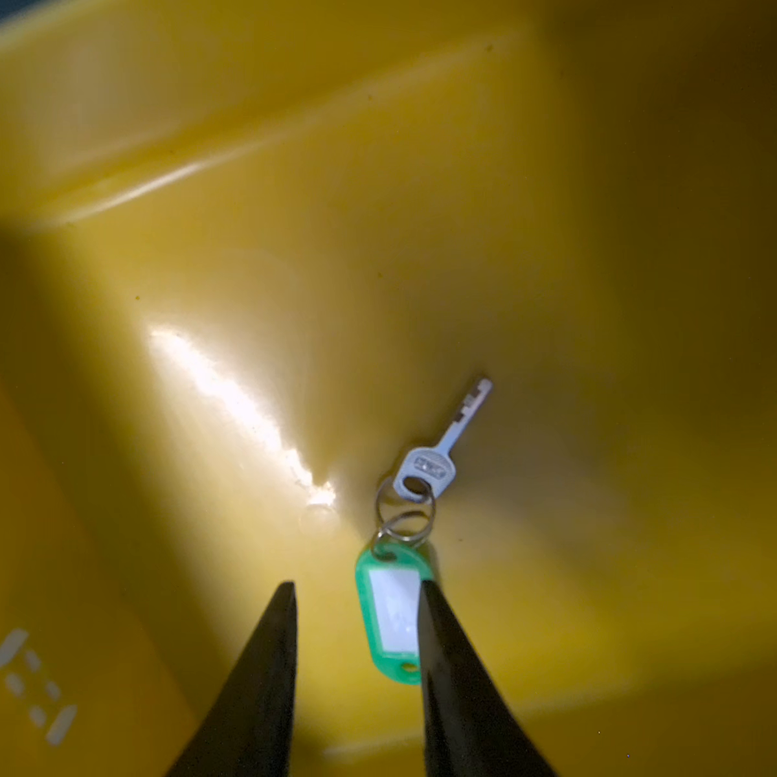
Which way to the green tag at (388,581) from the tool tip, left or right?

That's right.

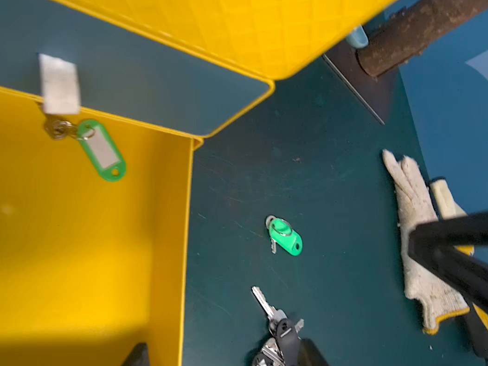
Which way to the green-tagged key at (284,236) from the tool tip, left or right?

That's right.

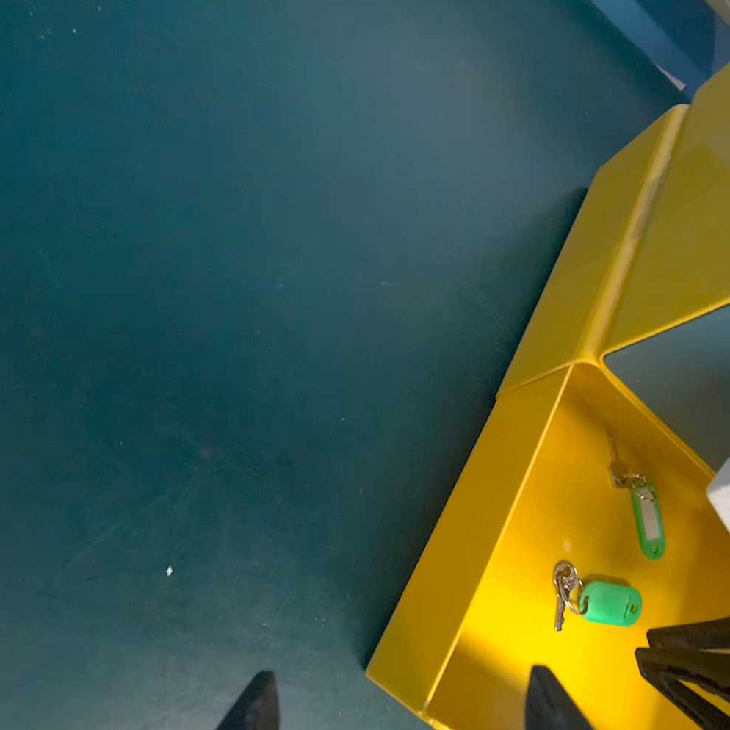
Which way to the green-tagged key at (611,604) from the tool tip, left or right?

That's right.

